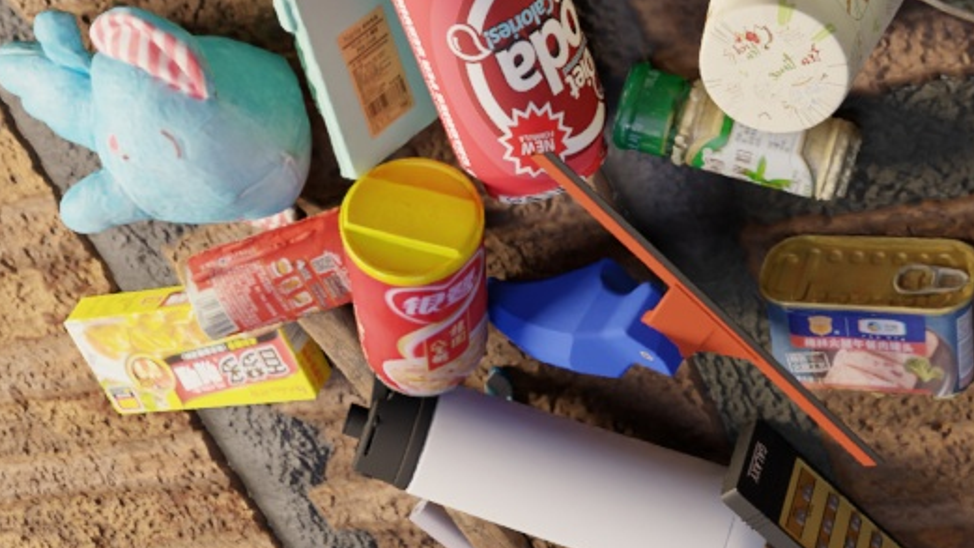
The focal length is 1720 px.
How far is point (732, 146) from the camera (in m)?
0.763
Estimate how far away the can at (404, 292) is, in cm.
83.8
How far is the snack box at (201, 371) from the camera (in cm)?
102.0
